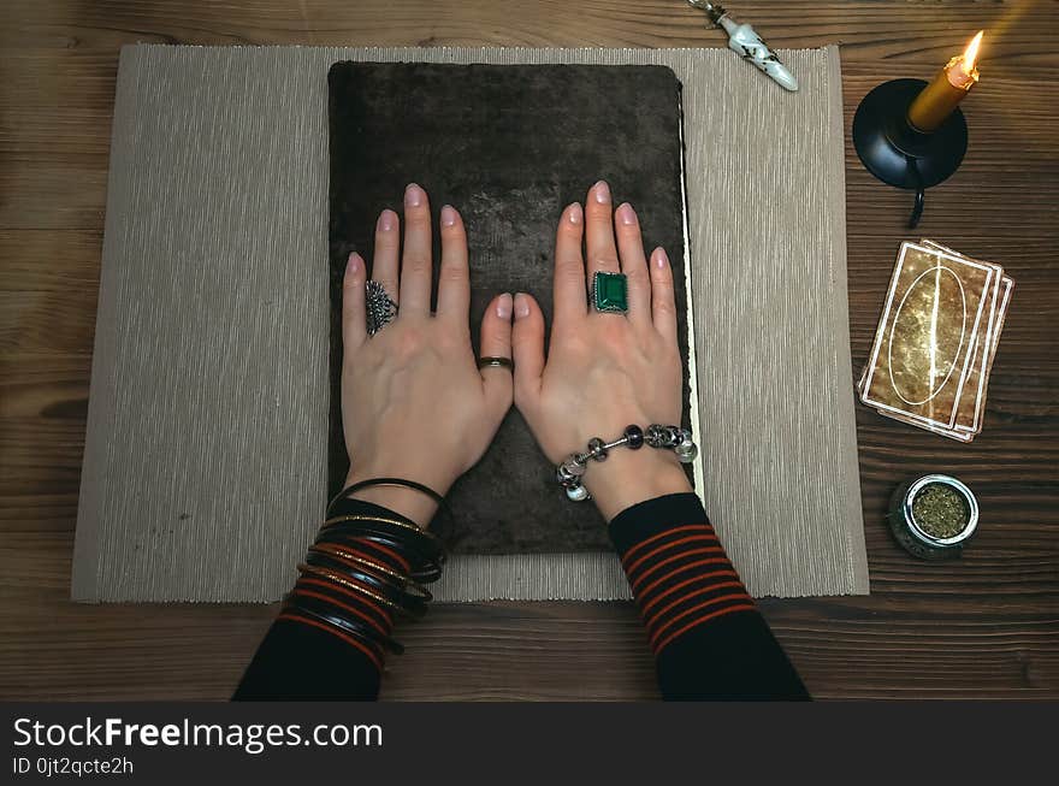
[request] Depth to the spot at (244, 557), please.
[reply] about 58.1 cm
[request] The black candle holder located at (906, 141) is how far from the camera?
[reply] about 60.9 cm
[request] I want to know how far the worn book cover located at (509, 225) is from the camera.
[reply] about 59.6 cm
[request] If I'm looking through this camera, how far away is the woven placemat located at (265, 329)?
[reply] about 60.3 cm
